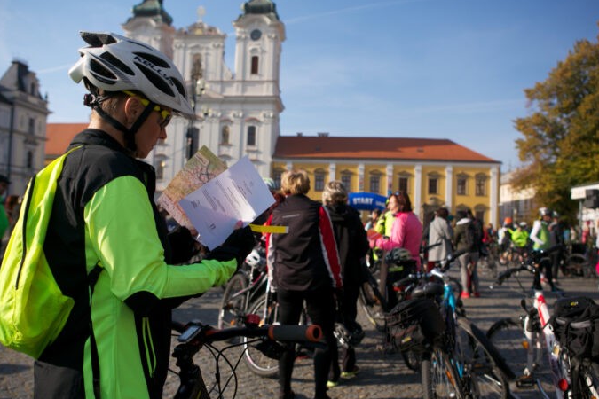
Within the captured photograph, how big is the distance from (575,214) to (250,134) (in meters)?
34.5

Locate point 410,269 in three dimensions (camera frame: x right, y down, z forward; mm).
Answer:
(1359, 855, 5902)

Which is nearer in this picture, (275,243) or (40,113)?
(275,243)

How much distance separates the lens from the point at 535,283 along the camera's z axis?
4.20 meters

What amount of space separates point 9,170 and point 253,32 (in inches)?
1269

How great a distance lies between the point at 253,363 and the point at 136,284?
383 centimetres

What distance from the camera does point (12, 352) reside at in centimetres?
532

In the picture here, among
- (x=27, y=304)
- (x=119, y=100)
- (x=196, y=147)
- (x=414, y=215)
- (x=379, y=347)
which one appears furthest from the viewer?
(x=196, y=147)

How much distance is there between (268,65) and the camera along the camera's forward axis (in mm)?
54378

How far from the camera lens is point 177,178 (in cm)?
177

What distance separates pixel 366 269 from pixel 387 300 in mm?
583

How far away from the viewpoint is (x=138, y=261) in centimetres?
133

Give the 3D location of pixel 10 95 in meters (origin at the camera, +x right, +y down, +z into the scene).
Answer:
(-34.14, -12.31, 55.93)

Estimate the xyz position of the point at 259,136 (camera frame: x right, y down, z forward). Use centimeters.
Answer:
(-456, -712, 5459)

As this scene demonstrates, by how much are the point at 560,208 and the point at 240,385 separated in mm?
29473

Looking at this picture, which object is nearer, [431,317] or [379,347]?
[431,317]

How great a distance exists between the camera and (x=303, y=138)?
194 feet

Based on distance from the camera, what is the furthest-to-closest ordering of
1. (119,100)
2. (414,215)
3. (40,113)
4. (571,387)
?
(40,113) → (414,215) → (571,387) → (119,100)

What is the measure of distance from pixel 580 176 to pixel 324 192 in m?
25.1

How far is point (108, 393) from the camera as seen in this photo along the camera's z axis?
1.35m

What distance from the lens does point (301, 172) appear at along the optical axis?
4.29 m

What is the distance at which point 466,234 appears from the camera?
10033mm

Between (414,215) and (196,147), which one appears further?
(196,147)
